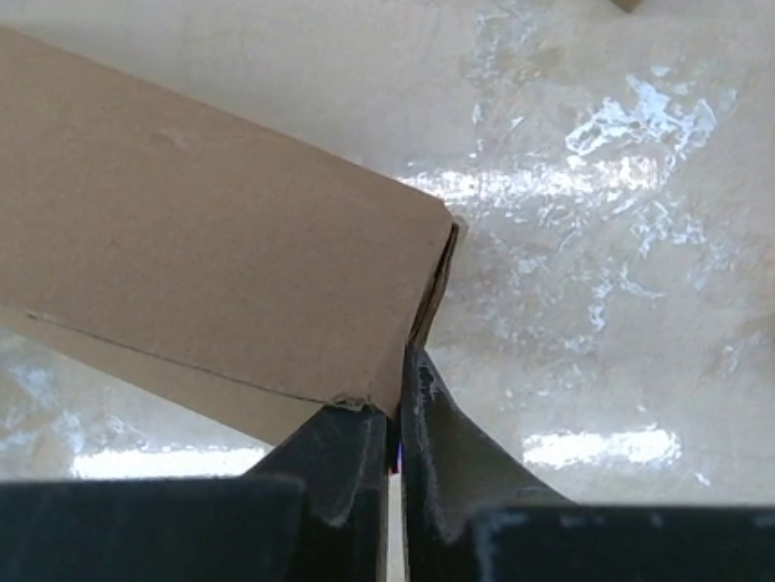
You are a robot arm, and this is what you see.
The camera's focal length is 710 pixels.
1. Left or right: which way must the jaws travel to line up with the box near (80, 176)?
left
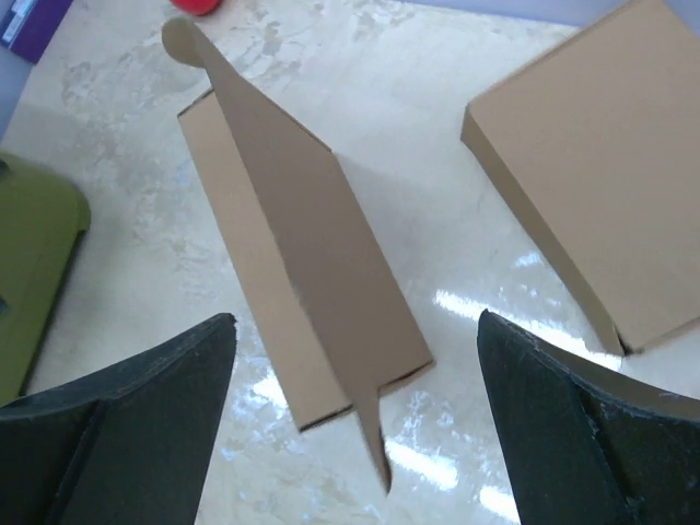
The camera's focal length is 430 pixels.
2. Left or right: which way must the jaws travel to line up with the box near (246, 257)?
left
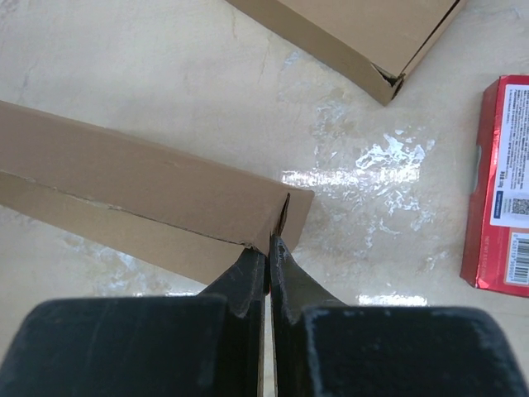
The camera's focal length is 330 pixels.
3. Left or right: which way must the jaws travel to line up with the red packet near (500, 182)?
right
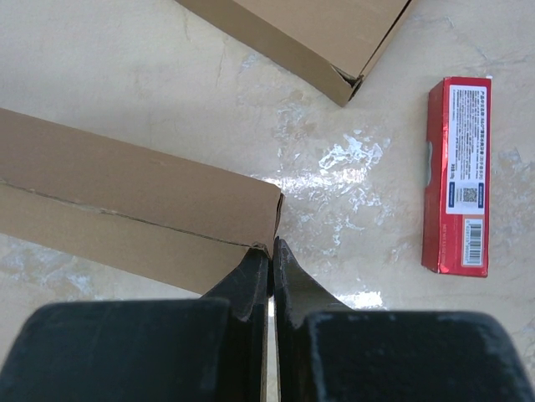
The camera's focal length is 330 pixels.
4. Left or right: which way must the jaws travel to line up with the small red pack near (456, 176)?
right
